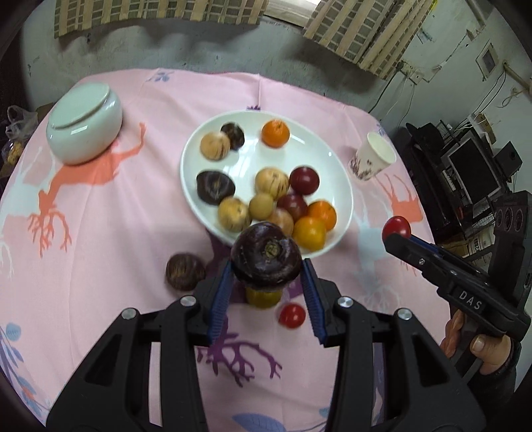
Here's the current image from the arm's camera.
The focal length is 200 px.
[INFO] gripper opening for the dark purple fruit at (215, 186): 2 inches.
[INFO] grip width for the small orange at (276, 132): 2 inches.
[INFO] deeper object, the small orange at (276, 132) vs the dark purple fruit at (215, 186): The small orange.
[INFO] the white plate at (305, 147) camera distance: 14 inches.
